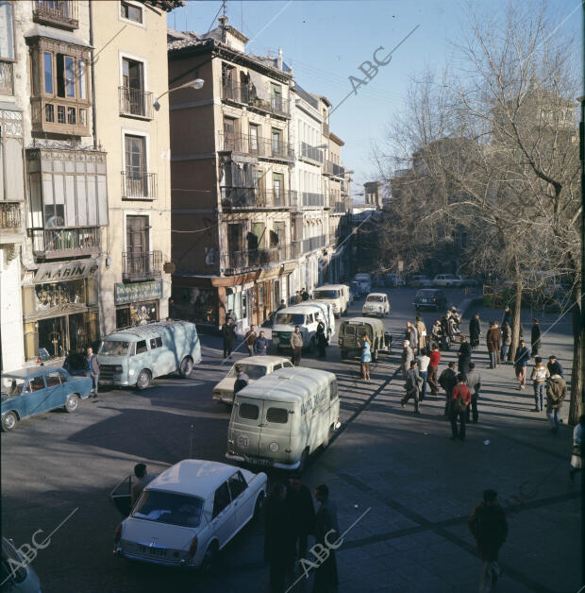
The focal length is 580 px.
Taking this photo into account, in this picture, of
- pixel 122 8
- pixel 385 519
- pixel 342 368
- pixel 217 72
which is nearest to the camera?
pixel 122 8

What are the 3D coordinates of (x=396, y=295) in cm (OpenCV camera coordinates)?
(958, -13, 5288)

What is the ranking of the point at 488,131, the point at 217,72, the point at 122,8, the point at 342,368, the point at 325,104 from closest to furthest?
the point at 122,8 → the point at 488,131 → the point at 342,368 → the point at 217,72 → the point at 325,104

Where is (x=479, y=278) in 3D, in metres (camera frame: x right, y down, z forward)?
(18.13, -1.78, 55.69)

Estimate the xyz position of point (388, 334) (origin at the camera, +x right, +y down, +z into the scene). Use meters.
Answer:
(4.47, 1.78, 26.83)

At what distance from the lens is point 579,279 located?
12992 millimetres

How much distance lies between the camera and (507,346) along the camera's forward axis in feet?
80.3

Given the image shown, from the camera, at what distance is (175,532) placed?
8.17 metres

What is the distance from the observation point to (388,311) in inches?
1527

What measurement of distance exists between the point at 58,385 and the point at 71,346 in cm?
470

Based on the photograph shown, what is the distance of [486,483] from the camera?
11.4m

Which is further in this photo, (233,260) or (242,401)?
(233,260)

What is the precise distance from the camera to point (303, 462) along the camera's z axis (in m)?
12.1

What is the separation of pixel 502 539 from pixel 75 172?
51.1 ft

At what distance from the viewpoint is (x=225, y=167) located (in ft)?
97.7

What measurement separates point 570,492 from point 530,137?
8.76 meters

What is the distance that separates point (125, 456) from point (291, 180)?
97.0ft

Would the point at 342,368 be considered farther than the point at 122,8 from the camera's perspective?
Yes

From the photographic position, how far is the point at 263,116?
3434 centimetres

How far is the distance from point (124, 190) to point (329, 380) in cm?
1172

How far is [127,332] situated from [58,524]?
32.9 feet

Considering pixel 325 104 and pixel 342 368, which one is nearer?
pixel 342 368

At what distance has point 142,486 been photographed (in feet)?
30.3
